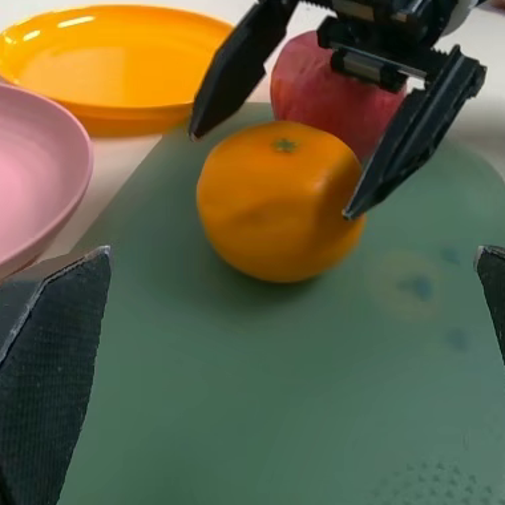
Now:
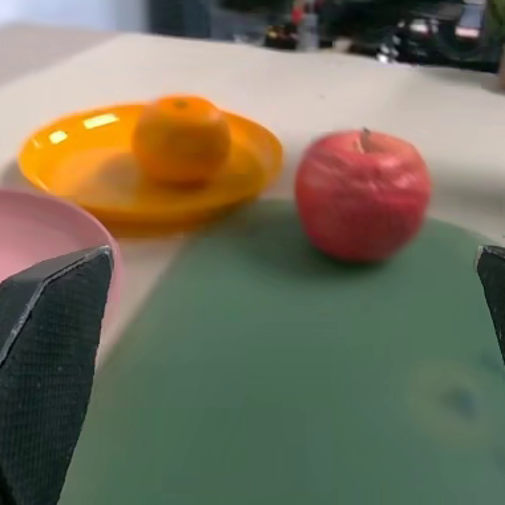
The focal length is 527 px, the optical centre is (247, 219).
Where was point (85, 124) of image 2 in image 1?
[60, 23]
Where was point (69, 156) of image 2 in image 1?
[42, 52]
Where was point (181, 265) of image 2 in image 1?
[155, 160]
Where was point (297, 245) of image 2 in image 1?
hidden
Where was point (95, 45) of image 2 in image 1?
out of view
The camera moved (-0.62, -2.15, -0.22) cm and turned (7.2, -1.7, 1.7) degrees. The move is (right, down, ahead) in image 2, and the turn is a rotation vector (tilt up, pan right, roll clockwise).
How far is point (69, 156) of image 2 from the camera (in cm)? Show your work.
Same point in image 1: (42, 52)
Lens distortion: small
Without the rotation = (42, 52) rotated by (-7.2, 1.7, -1.7) degrees = (62, 129)
Parallax in y = 129 - 156 = -27 px
Pixels from centre = 129 - 219 = -90 px
Depth = (focal length × move down - pixels from centre × move ahead) / parallax = (527 × (-2.15) - (-90) × (-0.22)) / (-27) = (-1133.05 - 19.8) / (-27) = -1152.85 / (-27) = 42.7 cm
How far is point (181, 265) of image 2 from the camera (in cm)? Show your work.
Same point in image 1: (155, 160)
Lens distortion: small
Without the rotation = (155, 160) rotated by (-7.2, 1.7, -1.7) degrees = (171, 229)
Parallax in y = 229 - 265 = -36 px
Pixels from centre = 229 - 219 = 10 px
Depth = (focal length × move down - pixels from centre × move ahead) / parallax = (527 × (-2.15) - 10 × (-0.22)) / (-36) = (-1133.05 - (-2.2)) / (-36) = -1130.85 / (-36) = 31.4 cm
